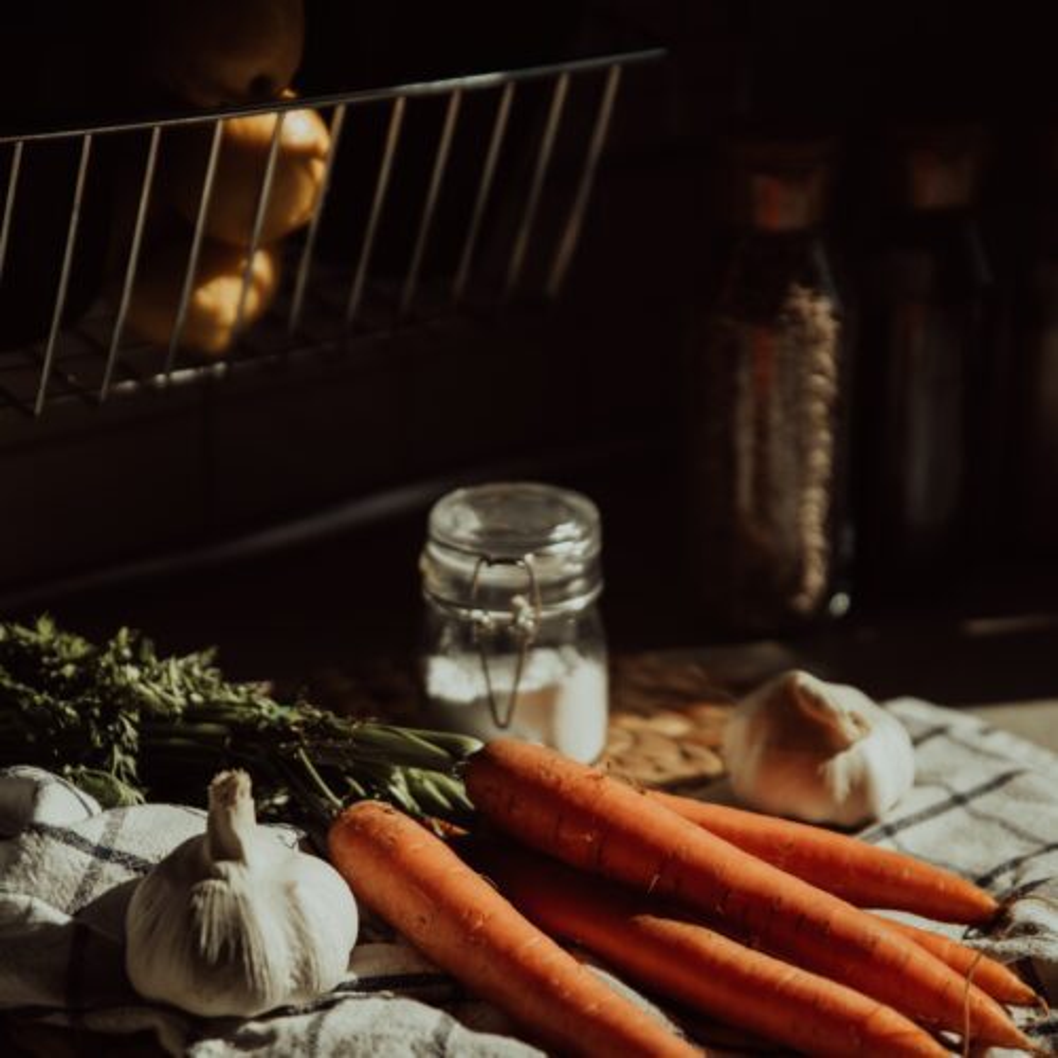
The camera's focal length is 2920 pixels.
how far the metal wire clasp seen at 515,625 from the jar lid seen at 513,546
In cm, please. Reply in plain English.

Taking depth into account, the metal wire clasp seen at 515,625 and the jar lid seen at 513,546 are 2.8cm apart.

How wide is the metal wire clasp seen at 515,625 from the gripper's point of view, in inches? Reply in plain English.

The width of the metal wire clasp seen at 515,625 is 0.9in.

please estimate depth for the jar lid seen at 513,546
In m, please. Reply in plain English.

The range from the camera to the jar lid seen at 513,546 is 1.043m.

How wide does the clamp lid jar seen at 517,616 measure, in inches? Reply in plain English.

The width across the clamp lid jar seen at 517,616 works out to 2.4in.

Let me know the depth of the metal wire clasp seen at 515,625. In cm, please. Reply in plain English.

The range from the camera to the metal wire clasp seen at 515,625 is 103.9cm.

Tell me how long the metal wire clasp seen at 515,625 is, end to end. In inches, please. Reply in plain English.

From one end to the other, the metal wire clasp seen at 515,625 is roughly 2.4in.

